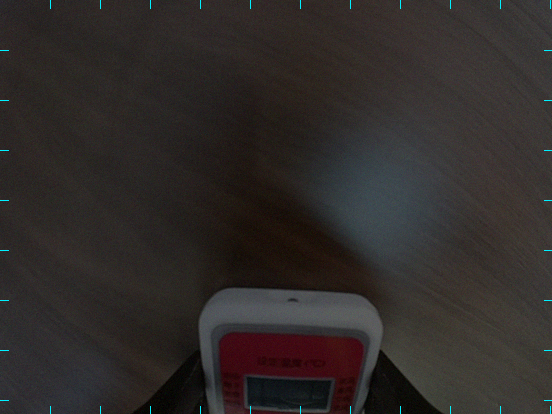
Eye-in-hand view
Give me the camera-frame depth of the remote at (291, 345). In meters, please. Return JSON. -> {"answer_m": 0.073}
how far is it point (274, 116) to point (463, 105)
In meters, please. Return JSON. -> {"answer_m": 0.062}
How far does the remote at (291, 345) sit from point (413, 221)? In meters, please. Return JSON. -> {"answer_m": 0.052}
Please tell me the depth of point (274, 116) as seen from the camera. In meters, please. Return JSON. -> {"answer_m": 0.080}
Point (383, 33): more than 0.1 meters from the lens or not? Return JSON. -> {"answer": false}
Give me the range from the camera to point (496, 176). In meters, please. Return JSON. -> {"answer_m": 0.081}
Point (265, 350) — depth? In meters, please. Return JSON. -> {"answer_m": 0.073}
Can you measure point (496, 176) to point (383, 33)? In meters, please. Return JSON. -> {"answer_m": 0.061}
